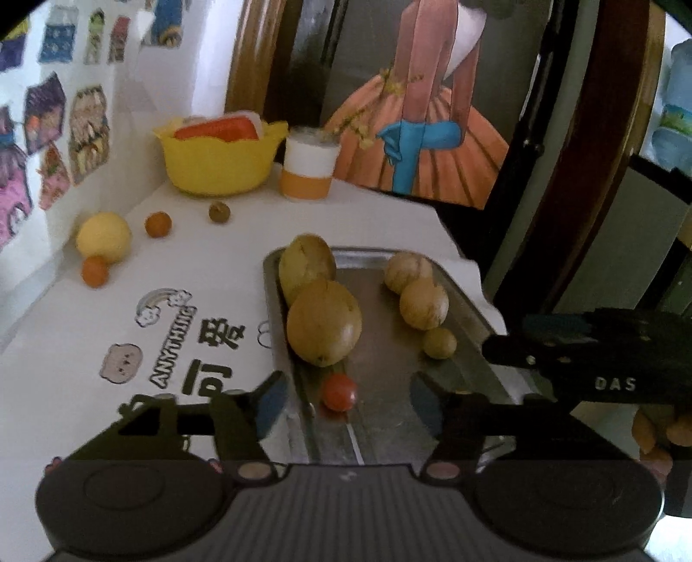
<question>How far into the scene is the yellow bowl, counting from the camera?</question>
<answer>37.3 cm.</answer>
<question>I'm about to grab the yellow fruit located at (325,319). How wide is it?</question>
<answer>5.4 cm.</answer>
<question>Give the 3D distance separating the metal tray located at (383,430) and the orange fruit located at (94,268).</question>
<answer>29.1 cm.</answer>
